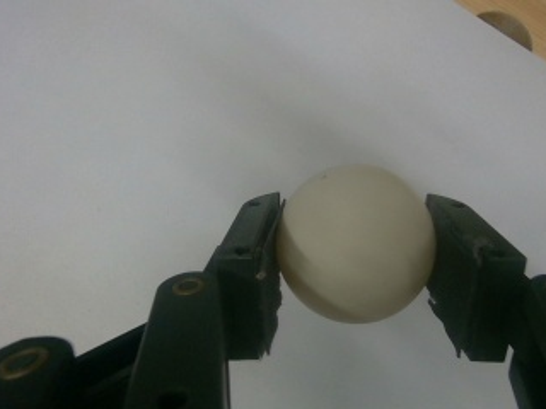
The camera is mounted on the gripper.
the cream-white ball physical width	3.7 cm.
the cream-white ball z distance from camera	8.3 cm.
